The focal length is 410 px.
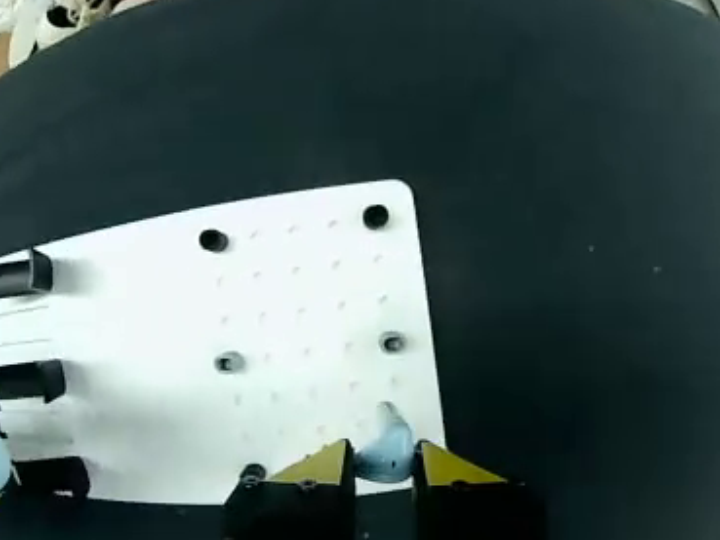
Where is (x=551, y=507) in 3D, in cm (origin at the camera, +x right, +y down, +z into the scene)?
(11.3, 14.3, 19.7)

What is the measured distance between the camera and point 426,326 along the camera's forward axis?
0.197 meters

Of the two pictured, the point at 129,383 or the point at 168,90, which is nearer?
the point at 129,383

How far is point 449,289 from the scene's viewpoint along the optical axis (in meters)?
0.206

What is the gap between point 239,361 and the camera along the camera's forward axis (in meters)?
0.191

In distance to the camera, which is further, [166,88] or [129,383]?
[166,88]

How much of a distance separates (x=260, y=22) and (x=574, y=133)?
0.204 meters

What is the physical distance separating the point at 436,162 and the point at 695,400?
9.32 inches

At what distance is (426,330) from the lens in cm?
19.7

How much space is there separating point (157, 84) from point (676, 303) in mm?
355

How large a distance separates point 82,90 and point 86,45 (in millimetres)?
44

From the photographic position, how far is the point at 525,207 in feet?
0.687

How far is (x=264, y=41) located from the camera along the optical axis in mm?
219

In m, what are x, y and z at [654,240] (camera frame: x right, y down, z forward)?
(0.182, -0.020, 0.208)

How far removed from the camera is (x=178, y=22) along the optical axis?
8.72 inches

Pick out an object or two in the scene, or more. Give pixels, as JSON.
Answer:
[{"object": "small pale blue earbud", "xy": [385, 439]}]

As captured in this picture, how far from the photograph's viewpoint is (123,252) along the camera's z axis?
0.200 metres
